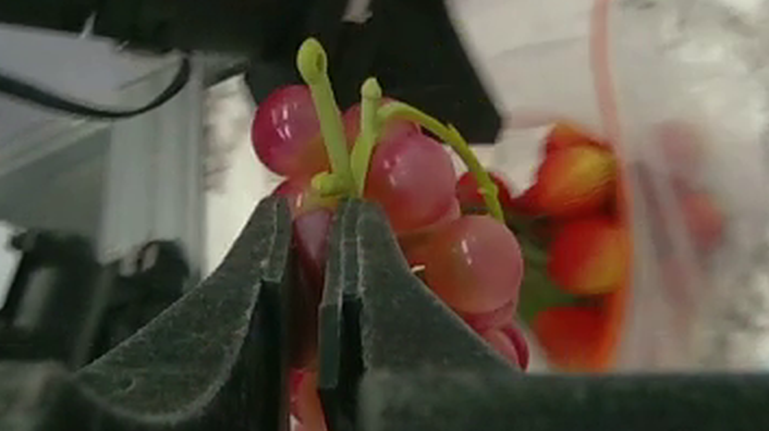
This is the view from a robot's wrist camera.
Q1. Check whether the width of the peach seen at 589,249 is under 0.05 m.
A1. Yes.

